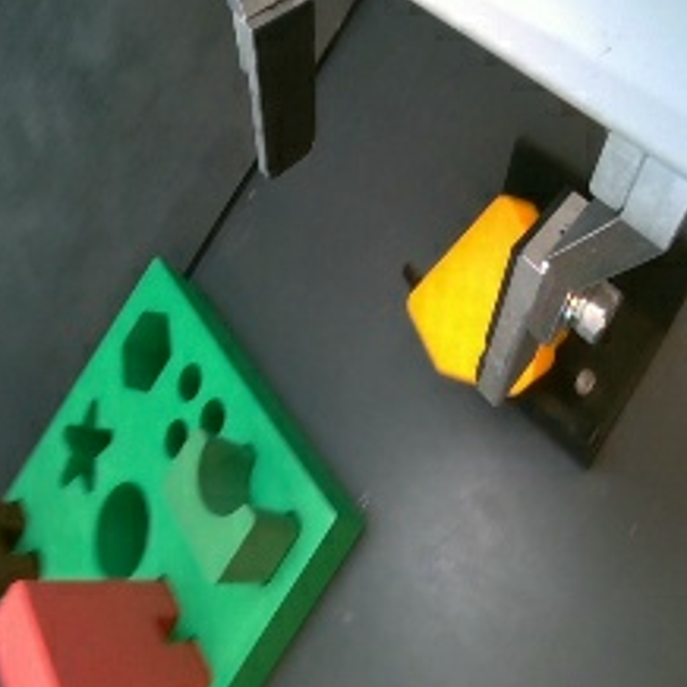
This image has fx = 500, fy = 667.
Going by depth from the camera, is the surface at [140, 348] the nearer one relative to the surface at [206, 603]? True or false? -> False.
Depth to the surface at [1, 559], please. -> 13.9 inches.
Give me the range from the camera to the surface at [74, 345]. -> 17.1 inches.
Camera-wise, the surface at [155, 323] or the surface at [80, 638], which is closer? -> The surface at [80, 638].
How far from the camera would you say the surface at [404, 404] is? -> 13.5 inches.
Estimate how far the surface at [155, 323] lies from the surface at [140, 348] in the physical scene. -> 0.9 inches.
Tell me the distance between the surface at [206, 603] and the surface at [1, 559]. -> 6.5 inches.
